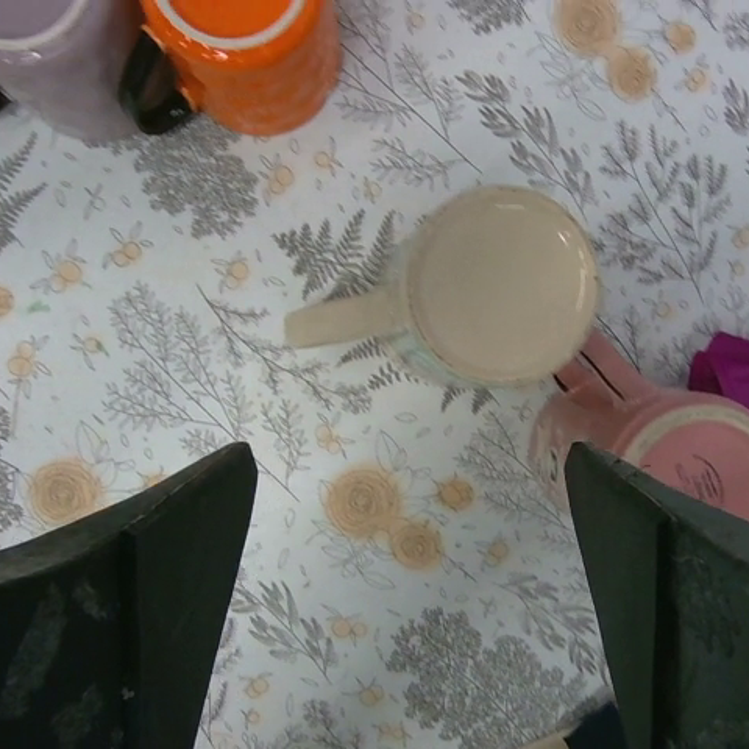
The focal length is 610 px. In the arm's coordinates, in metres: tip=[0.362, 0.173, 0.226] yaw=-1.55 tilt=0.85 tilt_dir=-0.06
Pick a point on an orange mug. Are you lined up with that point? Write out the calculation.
Orange mug: pixel (256, 63)
Spot straight below the gripper: (375, 407)
Error right in the picture ≈ -0.054 m
Error up in the picture ≈ 0.157 m
Picture right, in the arm's axes = (cos(yaw), sin(yaw)) = (cos(-1.55), sin(-1.55)) = (0.021, -1.000)
Picture up, in the arm's axes = (-sin(yaw), cos(yaw)) = (1.000, 0.021)
Move = error right × picture right + error up × picture up = -0.054 × (0.021, -1.000) + 0.157 × (1.000, 0.021) = (0.156, 0.057) m
Target = tip + move = (0.362, 0.173) + (0.156, 0.057) = (0.518, 0.230) m
Distance to move = √(0.156² + 0.057²) = 0.166 m
Lined up (within 0.02 m)? 0.166 ≥ 0.02, so no
